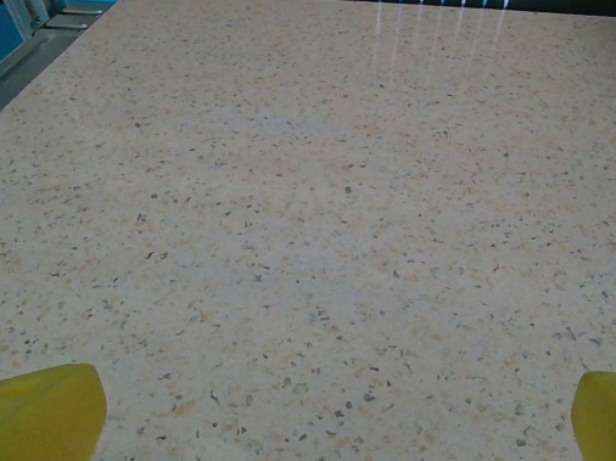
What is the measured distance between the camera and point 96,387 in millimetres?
95

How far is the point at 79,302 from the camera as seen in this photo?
201mm

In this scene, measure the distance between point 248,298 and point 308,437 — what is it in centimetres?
6.2

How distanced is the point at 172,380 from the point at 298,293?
59 millimetres

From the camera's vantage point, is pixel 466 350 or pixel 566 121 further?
pixel 566 121

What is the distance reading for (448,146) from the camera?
0.875ft

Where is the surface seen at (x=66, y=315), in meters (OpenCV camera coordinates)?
(-0.098, 0.035, 0.196)

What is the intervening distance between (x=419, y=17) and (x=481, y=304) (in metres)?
0.282

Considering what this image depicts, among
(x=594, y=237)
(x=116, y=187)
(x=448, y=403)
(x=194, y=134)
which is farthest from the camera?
(x=194, y=134)

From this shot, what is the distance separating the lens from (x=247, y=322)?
192 millimetres

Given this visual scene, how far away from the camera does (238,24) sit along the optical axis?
376 mm

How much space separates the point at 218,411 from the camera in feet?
0.553

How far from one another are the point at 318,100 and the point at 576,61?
0.196 meters

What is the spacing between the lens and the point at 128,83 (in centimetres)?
31.8

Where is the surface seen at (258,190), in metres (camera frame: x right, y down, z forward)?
(-0.025, -0.021, 0.245)

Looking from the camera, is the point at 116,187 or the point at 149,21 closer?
the point at 116,187

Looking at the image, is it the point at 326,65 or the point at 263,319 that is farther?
the point at 326,65

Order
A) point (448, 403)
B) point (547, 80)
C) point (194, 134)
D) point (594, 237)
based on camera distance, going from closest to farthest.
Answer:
point (448, 403)
point (594, 237)
point (194, 134)
point (547, 80)

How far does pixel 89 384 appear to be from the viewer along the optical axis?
0.093 metres

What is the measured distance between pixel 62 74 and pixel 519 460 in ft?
1.133

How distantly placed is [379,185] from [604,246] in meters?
0.111

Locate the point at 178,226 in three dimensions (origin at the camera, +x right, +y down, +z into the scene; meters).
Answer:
(-0.061, -0.002, 0.229)

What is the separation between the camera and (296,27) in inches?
14.64
